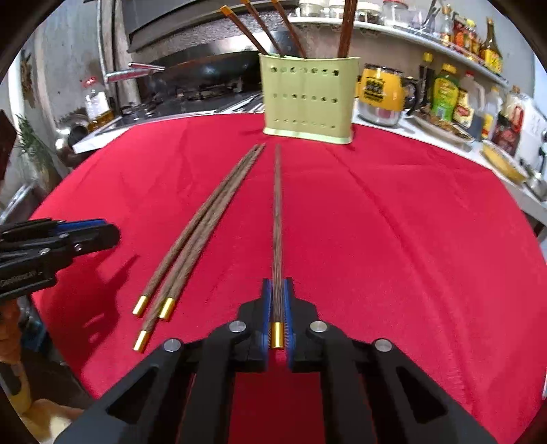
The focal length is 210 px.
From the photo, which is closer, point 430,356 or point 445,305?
point 430,356

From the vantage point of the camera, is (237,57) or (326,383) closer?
(326,383)

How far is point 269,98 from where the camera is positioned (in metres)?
0.268

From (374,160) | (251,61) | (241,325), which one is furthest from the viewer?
(251,61)

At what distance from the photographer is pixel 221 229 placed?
0.172 metres

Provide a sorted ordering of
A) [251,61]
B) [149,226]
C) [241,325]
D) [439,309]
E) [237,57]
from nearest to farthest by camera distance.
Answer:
[241,325] < [439,309] < [149,226] < [237,57] < [251,61]

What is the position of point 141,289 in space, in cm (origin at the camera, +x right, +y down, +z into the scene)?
(-10.3, 4.2, 13.3)

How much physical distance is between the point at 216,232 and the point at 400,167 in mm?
242

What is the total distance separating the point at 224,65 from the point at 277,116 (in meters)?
0.381

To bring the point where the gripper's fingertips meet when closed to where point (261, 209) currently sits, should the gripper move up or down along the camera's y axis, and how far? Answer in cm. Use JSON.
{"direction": "up", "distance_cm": 5.7}

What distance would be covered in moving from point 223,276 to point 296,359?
9.0 centimetres

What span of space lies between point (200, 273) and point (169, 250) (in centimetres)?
3.6

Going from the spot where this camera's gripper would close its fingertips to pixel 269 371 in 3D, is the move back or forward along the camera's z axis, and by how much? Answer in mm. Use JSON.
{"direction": "back", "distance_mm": 32}

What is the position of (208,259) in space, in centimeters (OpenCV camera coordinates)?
(-5.0, 1.9, 15.1)

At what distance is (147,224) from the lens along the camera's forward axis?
0.592ft

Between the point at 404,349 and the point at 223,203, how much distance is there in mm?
185

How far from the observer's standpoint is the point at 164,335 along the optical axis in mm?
110

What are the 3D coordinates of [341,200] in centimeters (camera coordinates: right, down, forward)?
(6.1, -3.2, 19.2)

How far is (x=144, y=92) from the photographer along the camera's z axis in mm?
819

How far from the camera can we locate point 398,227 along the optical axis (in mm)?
165

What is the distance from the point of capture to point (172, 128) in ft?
1.256

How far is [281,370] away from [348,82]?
1.023 feet

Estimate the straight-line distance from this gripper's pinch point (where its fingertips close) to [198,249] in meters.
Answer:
0.069

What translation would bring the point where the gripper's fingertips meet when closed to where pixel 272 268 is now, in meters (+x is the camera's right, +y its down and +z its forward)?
(-0.003, -0.013, 0.013)

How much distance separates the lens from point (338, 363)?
5.6 cm

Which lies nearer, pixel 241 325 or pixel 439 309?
pixel 241 325

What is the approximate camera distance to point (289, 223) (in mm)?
173
